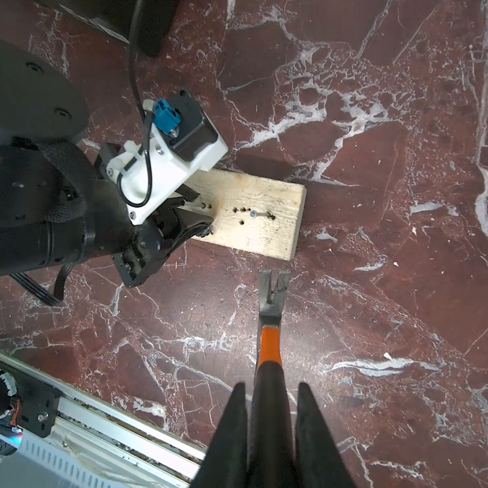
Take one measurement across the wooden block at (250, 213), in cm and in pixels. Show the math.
Actual size ≈ 13.0 cm
Edges: (191, 202), (299, 223)
Size in pixels = √((299 - 191)² + (223 - 202)²) = 110 px
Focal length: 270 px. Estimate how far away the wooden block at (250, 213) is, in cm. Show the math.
Distance from the camera = focal length × actual size / size in pixels = 270 × 13.0 / 110 = 31.9 cm
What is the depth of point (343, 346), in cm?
32.9
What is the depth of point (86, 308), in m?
0.407
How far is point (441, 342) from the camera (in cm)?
30.7
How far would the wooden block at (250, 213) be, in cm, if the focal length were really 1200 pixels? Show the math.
Distance from the camera = focal length × actual size / size in pixels = 1200 × 13.0 / 110 = 141.8 cm
